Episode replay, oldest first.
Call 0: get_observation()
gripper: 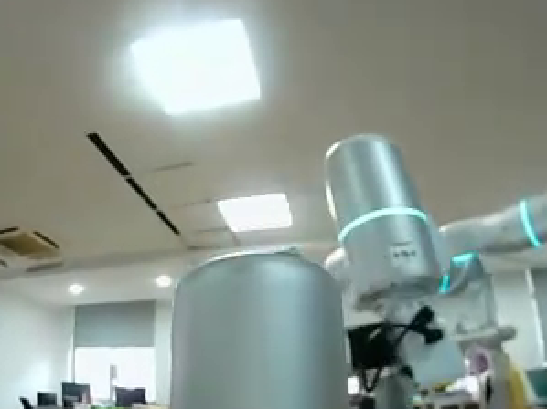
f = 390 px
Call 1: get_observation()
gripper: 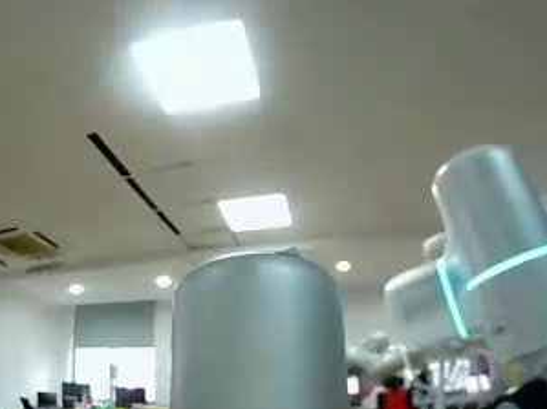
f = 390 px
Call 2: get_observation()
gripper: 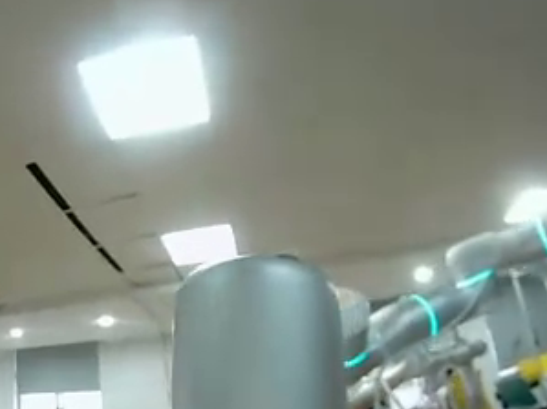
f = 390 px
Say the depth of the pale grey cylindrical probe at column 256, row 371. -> 0.3 feet
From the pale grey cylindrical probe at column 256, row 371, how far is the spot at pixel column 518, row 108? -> 10.2 feet
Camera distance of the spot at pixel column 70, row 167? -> 7.4 feet
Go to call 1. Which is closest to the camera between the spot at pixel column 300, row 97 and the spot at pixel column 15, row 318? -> The spot at pixel column 300, row 97
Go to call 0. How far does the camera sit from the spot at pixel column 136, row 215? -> 11.8 feet
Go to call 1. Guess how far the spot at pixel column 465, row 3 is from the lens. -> 5.6 feet
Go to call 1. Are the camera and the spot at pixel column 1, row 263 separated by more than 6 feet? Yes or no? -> Yes
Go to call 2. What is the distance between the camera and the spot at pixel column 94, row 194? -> 8.3 feet
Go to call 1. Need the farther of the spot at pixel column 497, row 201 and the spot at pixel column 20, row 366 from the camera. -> The spot at pixel column 20, row 366
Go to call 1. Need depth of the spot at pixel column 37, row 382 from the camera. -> 15.7 feet
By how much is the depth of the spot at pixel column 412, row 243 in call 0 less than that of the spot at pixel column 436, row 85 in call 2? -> 6.2 feet
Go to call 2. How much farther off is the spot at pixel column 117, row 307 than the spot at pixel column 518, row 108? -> 5.6 feet
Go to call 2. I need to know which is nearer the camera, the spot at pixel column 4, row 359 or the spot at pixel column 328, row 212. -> The spot at pixel column 328, row 212
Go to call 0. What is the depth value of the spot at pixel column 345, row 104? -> 8.1 feet
